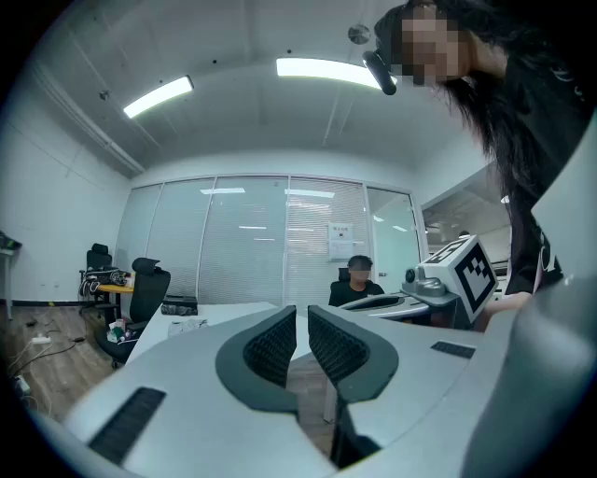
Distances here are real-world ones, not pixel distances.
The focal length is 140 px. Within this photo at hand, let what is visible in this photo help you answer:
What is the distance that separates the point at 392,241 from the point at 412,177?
4.634 ft

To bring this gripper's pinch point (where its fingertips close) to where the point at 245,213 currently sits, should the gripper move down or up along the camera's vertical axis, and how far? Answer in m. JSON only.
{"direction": "up", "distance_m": 0.384}

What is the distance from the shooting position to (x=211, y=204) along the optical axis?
172.5cm

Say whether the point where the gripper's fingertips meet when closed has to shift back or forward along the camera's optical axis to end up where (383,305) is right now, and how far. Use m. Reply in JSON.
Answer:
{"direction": "forward", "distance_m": 0.048}

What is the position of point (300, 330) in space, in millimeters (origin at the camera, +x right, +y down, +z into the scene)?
(5, 540, 753)

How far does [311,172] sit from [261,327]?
6.969 feet

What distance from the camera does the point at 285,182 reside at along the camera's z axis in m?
1.86

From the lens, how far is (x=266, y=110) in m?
1.94

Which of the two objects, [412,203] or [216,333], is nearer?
[216,333]

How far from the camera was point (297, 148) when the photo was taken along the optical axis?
2.00 m

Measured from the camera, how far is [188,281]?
1.48m

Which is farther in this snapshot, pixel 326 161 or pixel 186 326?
pixel 326 161

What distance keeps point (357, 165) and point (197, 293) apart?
9.598ft

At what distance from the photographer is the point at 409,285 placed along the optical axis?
158 mm

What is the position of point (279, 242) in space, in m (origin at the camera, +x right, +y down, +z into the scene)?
(-0.246, 0.038, 1.673)

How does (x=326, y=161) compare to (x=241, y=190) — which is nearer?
(x=241, y=190)

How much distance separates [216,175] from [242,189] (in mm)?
511

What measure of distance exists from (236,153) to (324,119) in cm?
162.9

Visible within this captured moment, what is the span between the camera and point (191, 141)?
1945 millimetres

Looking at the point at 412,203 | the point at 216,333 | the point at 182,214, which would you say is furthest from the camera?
the point at 412,203

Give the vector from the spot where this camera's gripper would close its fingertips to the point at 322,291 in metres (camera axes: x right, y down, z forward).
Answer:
(0.252, 0.562, 1.467)

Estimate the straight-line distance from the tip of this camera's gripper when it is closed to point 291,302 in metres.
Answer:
1.57

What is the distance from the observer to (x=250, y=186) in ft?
5.96

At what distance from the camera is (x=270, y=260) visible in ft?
5.31

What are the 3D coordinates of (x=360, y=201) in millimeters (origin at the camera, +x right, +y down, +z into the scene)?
(859, -539, 1877)

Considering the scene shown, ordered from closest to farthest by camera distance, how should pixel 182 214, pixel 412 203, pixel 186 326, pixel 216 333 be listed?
pixel 216 333 < pixel 186 326 < pixel 182 214 < pixel 412 203

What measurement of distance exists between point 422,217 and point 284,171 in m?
2.34
